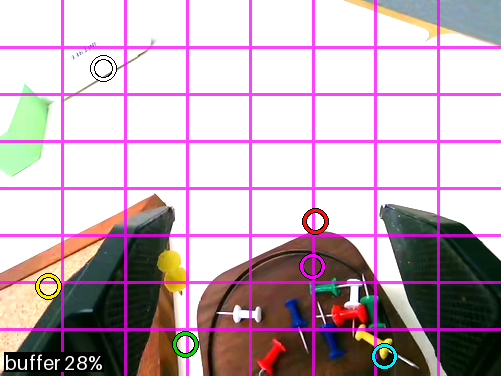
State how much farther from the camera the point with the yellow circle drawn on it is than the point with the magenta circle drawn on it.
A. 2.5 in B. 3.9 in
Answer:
A
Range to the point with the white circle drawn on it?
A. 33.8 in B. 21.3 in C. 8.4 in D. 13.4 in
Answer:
B
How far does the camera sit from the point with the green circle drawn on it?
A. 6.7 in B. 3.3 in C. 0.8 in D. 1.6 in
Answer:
A
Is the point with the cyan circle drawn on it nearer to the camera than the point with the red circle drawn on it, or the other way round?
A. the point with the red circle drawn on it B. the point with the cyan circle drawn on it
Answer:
B
